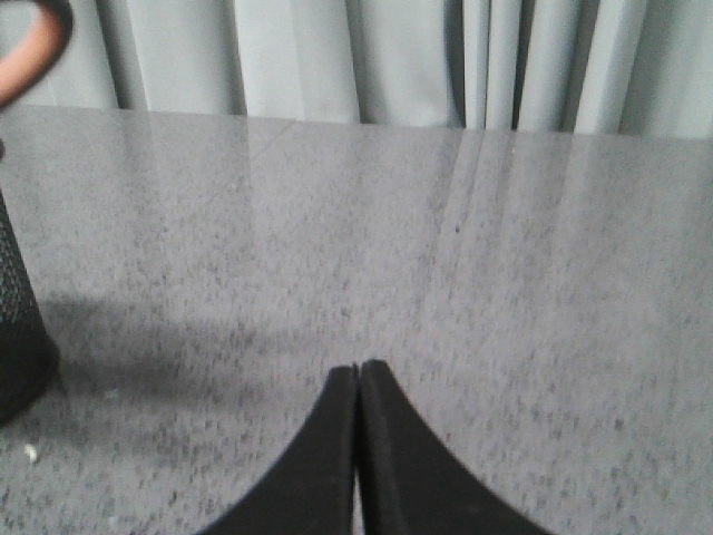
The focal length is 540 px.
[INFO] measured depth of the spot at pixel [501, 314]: 272 mm
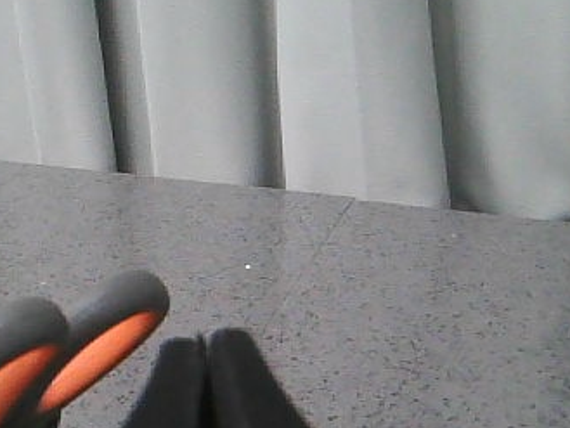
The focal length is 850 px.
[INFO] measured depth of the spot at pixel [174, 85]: 691 mm
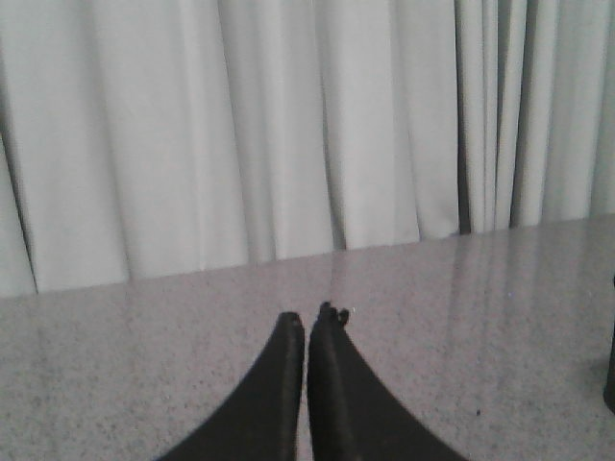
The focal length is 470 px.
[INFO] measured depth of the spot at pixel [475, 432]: 332 mm
